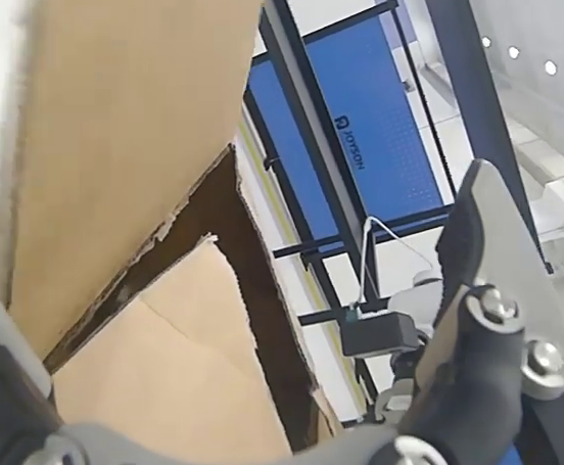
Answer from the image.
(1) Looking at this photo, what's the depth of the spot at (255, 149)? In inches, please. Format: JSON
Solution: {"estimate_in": 131.2}
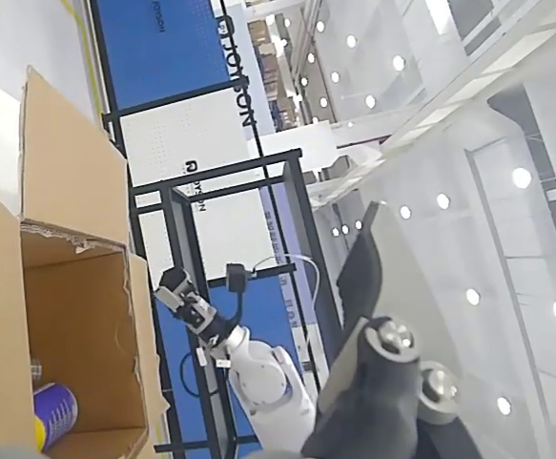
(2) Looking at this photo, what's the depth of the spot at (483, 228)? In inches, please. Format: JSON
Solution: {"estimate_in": 258.0}
